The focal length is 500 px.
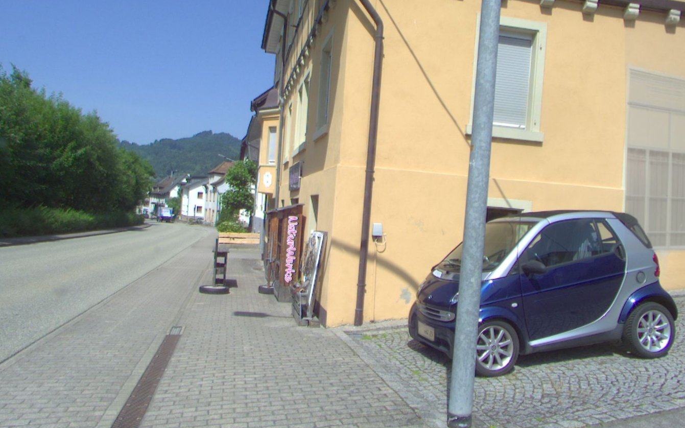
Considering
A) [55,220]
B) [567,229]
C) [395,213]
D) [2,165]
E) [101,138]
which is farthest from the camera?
[101,138]

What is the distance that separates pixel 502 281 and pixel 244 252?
21.2m

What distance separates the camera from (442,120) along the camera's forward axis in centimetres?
780

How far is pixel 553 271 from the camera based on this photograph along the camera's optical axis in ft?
17.0

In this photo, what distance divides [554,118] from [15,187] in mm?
32792

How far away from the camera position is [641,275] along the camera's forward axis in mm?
5416

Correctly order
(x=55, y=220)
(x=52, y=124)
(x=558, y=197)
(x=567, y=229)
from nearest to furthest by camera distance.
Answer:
(x=567, y=229)
(x=558, y=197)
(x=55, y=220)
(x=52, y=124)

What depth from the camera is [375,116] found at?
7.38 metres

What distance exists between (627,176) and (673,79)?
1752mm

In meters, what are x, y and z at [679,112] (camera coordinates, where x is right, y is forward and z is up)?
(5.65, 8.84, 1.65)

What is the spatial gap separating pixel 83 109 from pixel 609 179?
41.6m

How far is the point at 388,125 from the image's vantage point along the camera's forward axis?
7.62m

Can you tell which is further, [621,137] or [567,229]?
[621,137]

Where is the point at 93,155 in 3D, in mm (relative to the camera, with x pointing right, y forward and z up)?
(-20484, 40082, 4638)

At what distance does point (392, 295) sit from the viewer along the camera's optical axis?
7.63m

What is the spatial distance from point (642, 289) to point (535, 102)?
367 cm

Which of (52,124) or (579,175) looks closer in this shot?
(579,175)

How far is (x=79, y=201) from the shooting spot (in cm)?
4314

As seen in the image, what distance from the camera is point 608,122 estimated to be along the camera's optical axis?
27.6ft

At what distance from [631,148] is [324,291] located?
5501 mm

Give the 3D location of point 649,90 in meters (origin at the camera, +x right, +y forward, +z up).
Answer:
(4.93, 8.43, 1.91)

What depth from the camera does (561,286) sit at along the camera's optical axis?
5.15 m

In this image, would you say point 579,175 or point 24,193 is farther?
point 24,193
